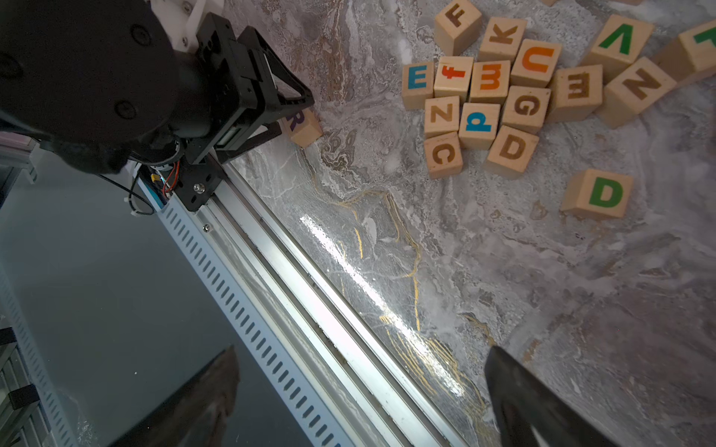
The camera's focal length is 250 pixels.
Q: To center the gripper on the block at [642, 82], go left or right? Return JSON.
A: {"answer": "right"}
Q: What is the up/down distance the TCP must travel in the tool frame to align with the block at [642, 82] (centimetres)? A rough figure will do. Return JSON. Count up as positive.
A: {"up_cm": 9}
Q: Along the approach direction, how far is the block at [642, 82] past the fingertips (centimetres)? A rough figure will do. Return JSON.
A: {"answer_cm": 14}
